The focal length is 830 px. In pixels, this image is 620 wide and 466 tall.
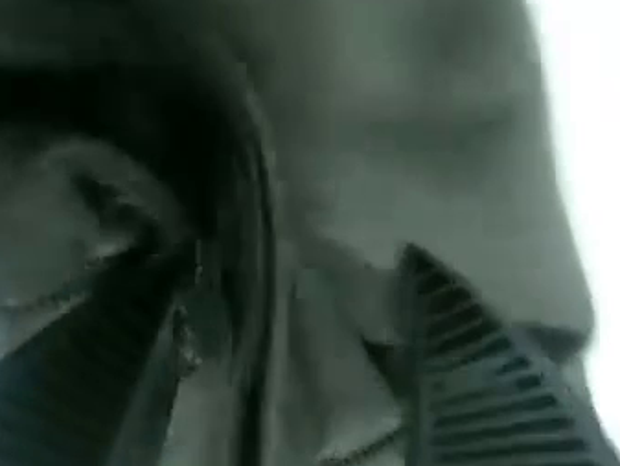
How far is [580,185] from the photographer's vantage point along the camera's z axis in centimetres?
16.1

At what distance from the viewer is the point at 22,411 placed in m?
0.093

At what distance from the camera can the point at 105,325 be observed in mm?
111

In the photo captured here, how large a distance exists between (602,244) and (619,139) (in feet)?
0.075

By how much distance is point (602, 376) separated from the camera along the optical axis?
0.613 ft

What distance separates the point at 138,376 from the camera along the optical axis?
4.00 inches

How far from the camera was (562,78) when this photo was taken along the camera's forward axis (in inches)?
5.89

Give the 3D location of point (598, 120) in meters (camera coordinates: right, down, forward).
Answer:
(0.053, -0.021, 0.155)

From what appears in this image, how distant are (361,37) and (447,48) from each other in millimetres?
15

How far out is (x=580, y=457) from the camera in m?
0.091

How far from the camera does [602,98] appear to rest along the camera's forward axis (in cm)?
15.2

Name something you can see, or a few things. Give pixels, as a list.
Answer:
- shirt (208, 21)

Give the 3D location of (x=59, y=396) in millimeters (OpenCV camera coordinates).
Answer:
(-29, 19, 96)

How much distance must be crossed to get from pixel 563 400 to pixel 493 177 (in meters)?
0.061
